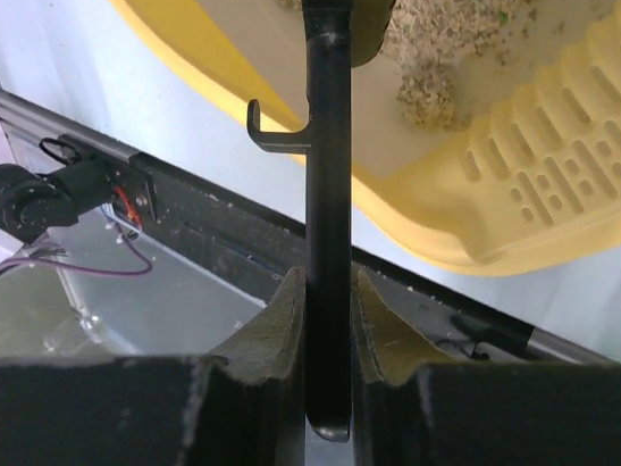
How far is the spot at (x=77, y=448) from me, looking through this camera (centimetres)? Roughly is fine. About 3 centimetres
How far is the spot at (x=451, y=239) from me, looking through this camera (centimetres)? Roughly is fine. About 20 centimetres
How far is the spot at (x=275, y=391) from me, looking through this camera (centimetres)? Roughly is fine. About 6 centimetres
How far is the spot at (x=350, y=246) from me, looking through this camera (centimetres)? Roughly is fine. About 12 centimetres
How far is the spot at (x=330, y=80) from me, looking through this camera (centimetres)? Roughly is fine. About 12 centimetres
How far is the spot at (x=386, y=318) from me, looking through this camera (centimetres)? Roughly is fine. About 10 centimetres
